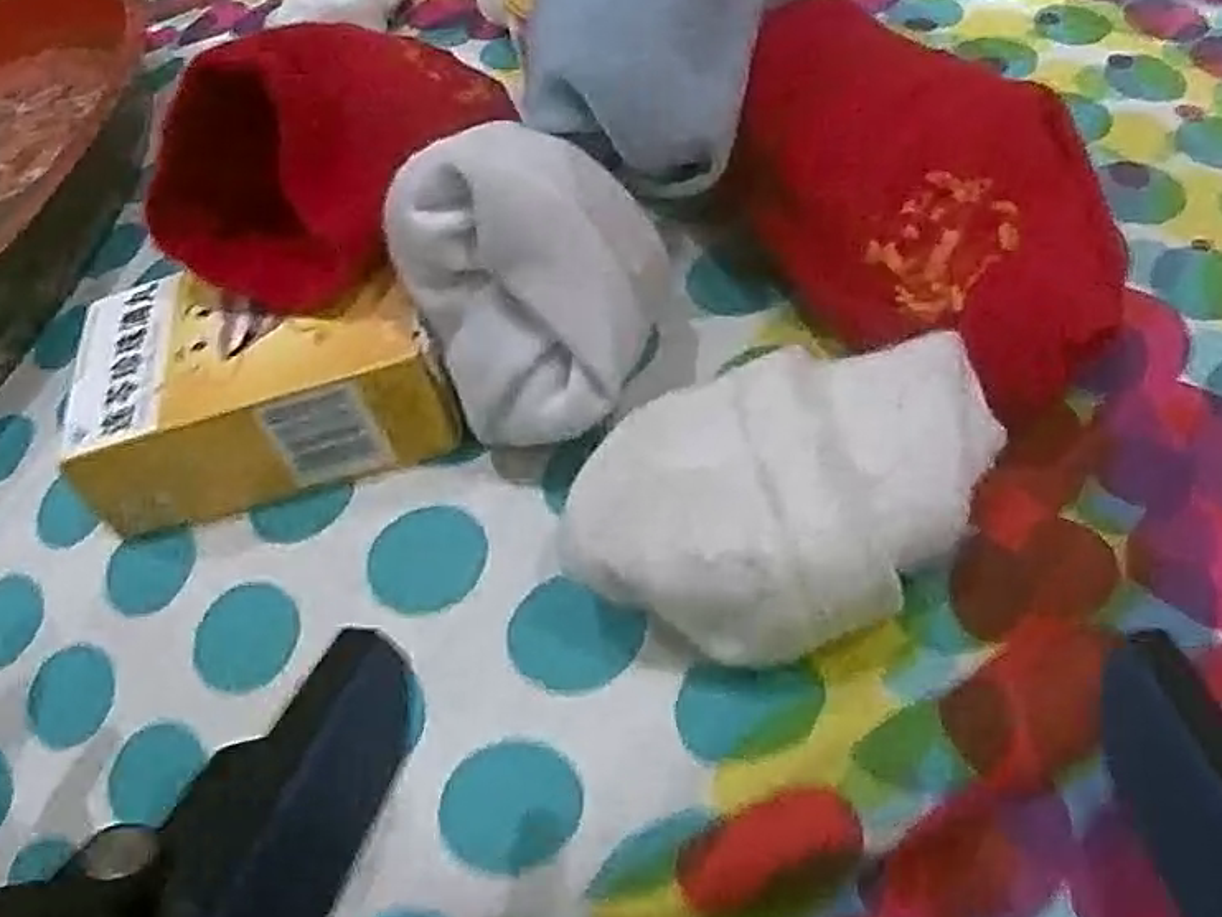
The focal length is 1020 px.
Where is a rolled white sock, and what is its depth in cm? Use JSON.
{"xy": [784, 489], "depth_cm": 15.0}
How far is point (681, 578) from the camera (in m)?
0.148
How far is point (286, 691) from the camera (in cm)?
16.9
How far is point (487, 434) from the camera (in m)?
0.189
